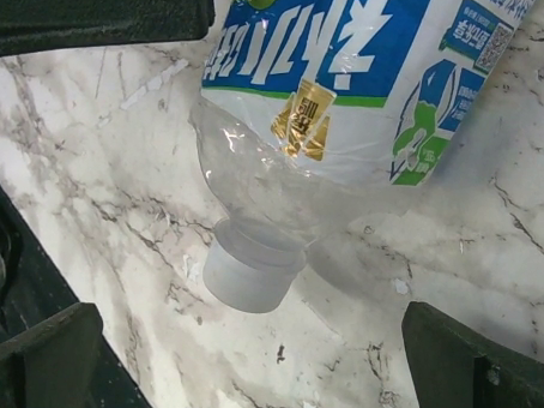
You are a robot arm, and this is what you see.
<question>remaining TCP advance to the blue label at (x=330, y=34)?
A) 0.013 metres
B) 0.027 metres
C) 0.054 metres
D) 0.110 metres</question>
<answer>B</answer>
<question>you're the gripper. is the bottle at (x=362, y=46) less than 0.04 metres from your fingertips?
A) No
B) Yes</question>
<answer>A</answer>
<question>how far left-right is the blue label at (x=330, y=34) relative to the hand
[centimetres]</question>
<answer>2.0 centimetres to the right.</answer>
